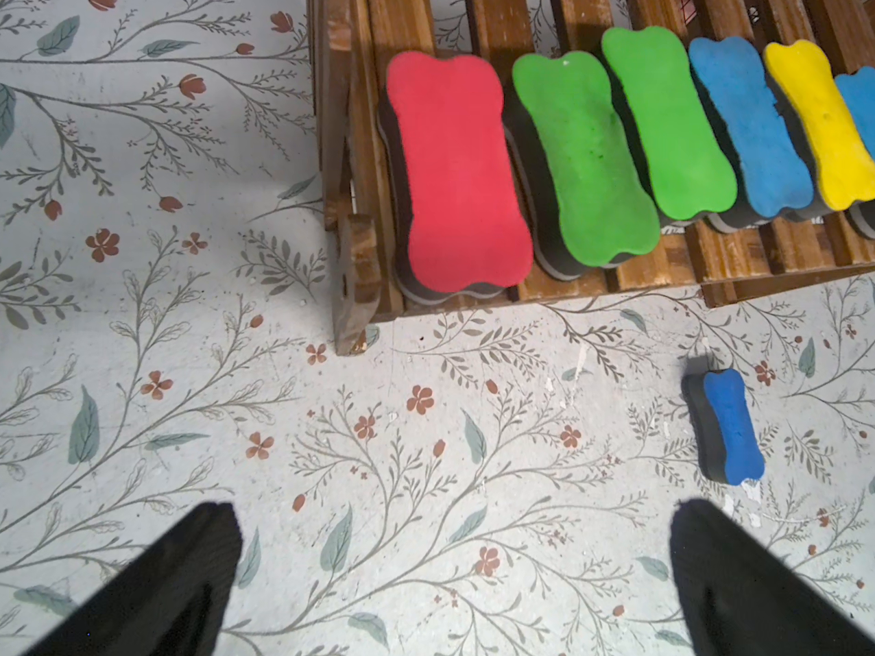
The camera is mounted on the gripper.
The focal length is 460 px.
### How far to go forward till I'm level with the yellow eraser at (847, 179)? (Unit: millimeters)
114

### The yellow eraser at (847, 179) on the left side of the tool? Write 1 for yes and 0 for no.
0

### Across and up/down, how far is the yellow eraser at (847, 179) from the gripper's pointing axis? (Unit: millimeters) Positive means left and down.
-159, -33

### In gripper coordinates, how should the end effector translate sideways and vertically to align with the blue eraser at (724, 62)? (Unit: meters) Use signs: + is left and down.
-0.107, -0.072

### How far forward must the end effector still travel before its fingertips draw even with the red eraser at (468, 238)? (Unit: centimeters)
5.5

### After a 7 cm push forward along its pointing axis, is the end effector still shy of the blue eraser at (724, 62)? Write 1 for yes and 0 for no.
1

